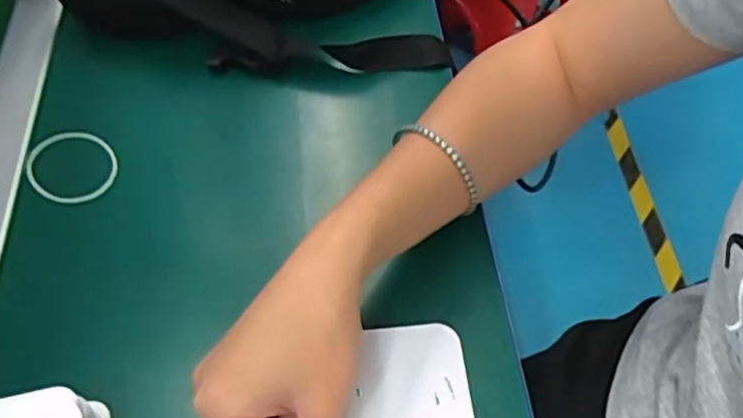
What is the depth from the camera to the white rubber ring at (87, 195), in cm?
42.8
